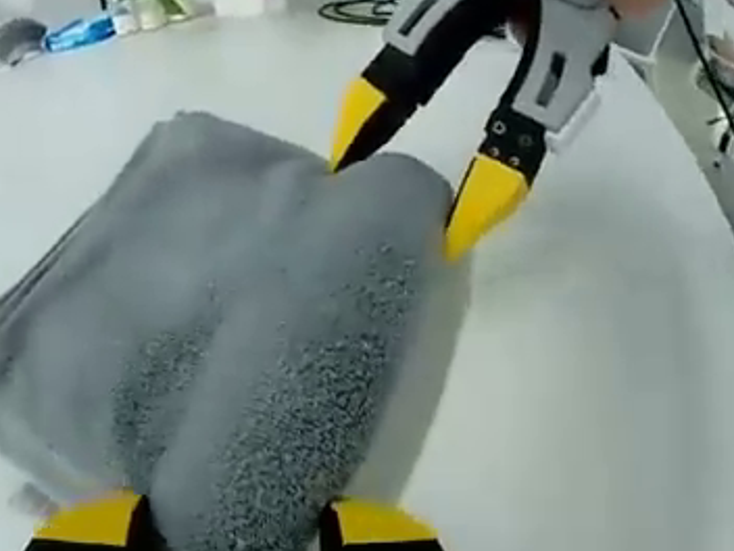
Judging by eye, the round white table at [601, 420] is 0.158m from the camera.
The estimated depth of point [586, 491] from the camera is 0.137m.
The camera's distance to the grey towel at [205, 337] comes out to 0.135m.
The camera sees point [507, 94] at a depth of 0.168m.
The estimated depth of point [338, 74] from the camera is 0.384m.
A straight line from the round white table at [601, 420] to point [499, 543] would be 0.068m long.
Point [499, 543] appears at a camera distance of 0.125m.
